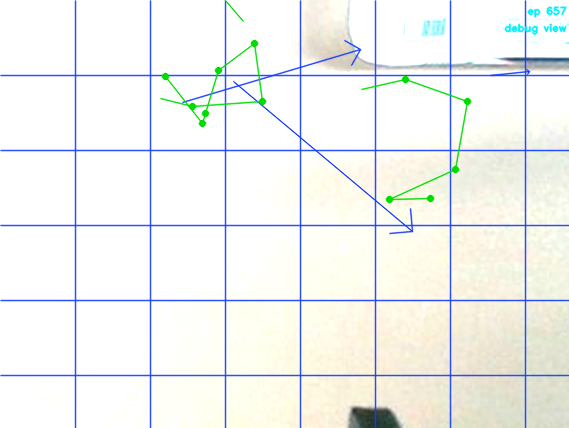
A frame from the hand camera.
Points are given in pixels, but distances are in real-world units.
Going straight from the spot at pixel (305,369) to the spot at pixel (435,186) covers 17.1 cm.
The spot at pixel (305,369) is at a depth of 68.1 cm.
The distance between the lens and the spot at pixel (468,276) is 67.6 cm.
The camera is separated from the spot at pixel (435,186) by 65.3 cm.
